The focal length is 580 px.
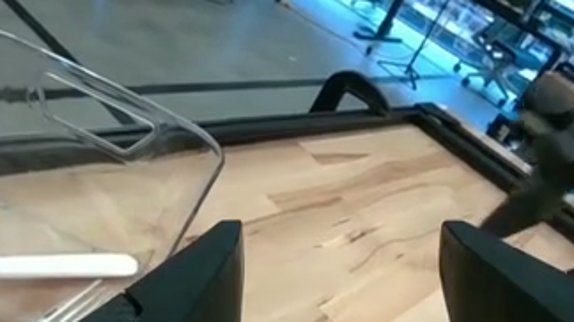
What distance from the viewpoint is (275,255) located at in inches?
18.05

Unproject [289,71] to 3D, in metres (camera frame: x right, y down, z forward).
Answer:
(0.014, -0.486, 3.106)

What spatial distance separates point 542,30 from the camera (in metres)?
3.956

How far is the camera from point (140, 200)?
0.442 meters

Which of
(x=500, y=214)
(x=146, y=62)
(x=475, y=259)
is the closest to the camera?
(x=475, y=259)

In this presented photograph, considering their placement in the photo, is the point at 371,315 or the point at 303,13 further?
the point at 303,13

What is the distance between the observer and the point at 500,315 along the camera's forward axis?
82 mm

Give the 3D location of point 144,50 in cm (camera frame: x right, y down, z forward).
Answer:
(-64.7, -50.3, 259.1)

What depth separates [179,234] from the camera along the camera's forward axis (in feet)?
1.370

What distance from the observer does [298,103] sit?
2.819 m

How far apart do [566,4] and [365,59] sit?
5.324ft

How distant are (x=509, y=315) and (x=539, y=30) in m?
4.310

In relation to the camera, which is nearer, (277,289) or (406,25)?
(277,289)

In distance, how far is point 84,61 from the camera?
228.6 cm

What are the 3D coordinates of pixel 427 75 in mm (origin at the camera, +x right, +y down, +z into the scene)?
(998, -610, 4051)

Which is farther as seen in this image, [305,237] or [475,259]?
[305,237]

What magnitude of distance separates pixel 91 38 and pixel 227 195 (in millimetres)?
2204

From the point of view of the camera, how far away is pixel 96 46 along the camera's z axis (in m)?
2.419

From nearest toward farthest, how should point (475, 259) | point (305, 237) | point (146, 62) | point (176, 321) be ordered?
point (176, 321), point (475, 259), point (305, 237), point (146, 62)

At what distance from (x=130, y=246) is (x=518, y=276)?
35.0cm

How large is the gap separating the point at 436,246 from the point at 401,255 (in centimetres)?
6.0

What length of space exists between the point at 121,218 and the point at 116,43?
2.271m

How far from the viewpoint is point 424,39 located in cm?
427.7
